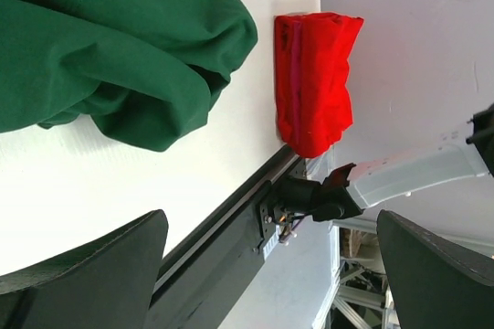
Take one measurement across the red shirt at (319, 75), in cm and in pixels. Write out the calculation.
Actual span ≈ 23.7 cm
Endpoints: (319, 12), (319, 155)
Apparent span = 155 - 12 = 143 px
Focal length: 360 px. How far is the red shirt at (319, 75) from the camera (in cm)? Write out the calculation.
Depth = focal length · actual span / apparent span = 360 · 23.7 / 143 = 59.7 cm
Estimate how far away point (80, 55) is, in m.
0.21
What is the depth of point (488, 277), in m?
0.08
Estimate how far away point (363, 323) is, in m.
3.21
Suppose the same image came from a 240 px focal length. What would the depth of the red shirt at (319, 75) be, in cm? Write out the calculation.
Depth = focal length · actual span / apparent span = 240 · 23.7 / 143 = 39.8 cm
